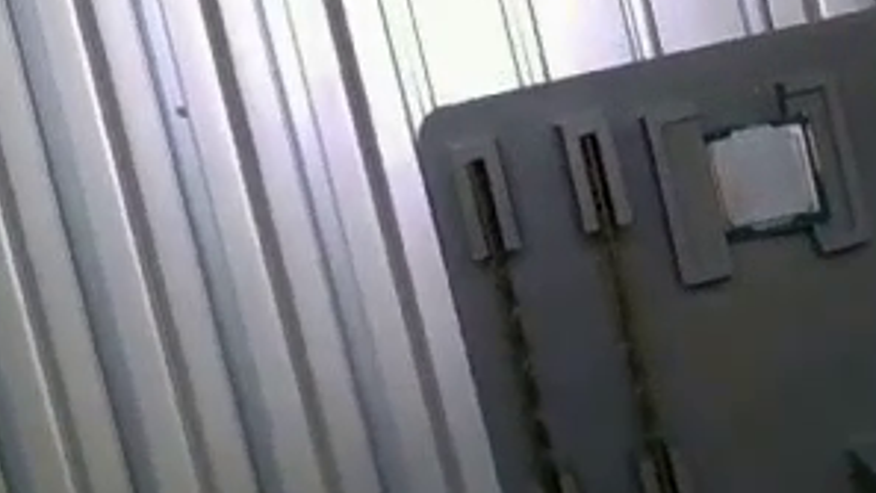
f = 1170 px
The true width of the square chip is 3.1 centimetres.
The estimated depth of the holder from the camera is 39.0 centimetres.
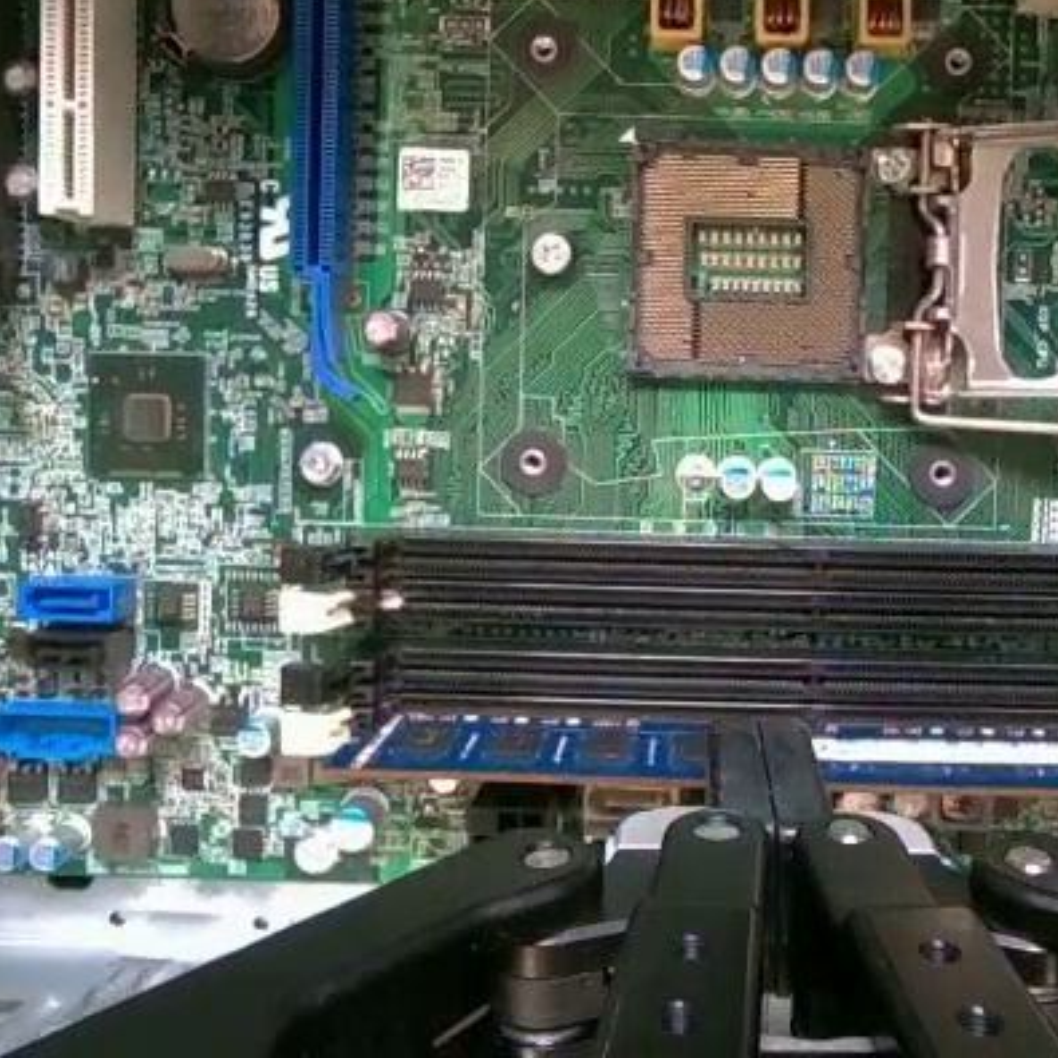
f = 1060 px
The true width of the open CPU socket is 4.1 centimetres.
The estimated depth of the open CPU socket from the camera is 19.2 centimetres.
